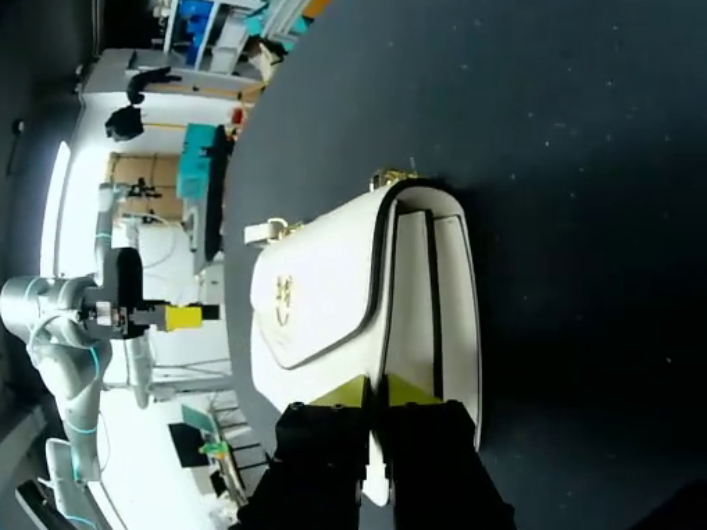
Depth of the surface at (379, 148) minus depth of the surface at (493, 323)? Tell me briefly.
7.3 cm more distance.
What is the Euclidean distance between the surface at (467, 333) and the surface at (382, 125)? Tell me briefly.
Close to 15.0 cm.
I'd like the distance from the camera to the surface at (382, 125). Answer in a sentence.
Its depth is about 19.1 cm.
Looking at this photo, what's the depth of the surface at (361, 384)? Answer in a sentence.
The surface at (361, 384) sits about 10.3 cm away.
